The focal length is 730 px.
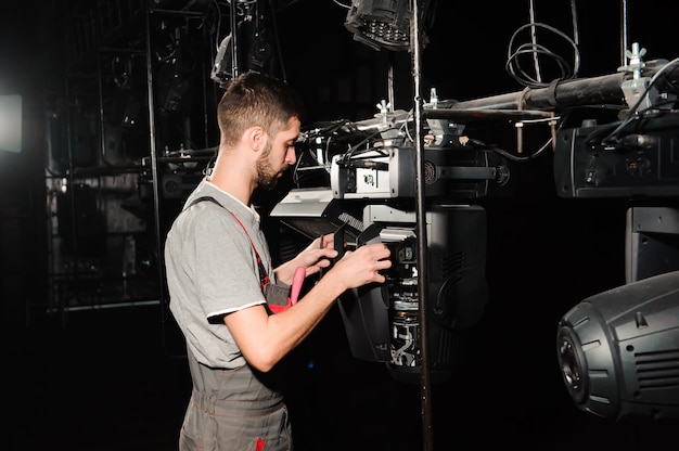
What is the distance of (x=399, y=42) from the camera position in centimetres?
247

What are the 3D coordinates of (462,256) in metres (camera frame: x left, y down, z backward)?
(-0.40, 0.10, -2.35)

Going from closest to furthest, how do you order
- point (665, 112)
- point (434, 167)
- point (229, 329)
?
point (665, 112), point (229, 329), point (434, 167)

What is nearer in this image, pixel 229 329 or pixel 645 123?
pixel 645 123

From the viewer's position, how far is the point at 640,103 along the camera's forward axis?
5.16 ft

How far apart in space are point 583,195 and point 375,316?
106cm

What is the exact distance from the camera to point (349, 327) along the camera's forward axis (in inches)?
101

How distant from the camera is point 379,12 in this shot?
2324 millimetres

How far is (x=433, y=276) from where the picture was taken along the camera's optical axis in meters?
2.30

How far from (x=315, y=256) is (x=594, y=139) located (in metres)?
0.98

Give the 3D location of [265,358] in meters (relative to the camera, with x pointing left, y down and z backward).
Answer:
(0.17, 0.30, -1.66)

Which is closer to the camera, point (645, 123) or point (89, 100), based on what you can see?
point (645, 123)

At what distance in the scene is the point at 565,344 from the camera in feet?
4.84

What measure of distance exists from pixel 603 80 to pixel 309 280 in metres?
1.72

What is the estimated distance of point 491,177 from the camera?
2434mm

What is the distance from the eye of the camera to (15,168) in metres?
7.25

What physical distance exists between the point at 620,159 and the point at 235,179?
0.94m

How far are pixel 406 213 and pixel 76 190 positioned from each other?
240 inches

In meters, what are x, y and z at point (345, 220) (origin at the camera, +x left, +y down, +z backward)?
(-0.02, -0.02, -2.80)

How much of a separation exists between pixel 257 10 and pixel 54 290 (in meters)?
5.14

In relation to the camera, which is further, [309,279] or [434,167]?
[309,279]

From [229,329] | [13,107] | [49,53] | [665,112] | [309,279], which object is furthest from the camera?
[49,53]

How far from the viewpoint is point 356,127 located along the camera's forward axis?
290 cm
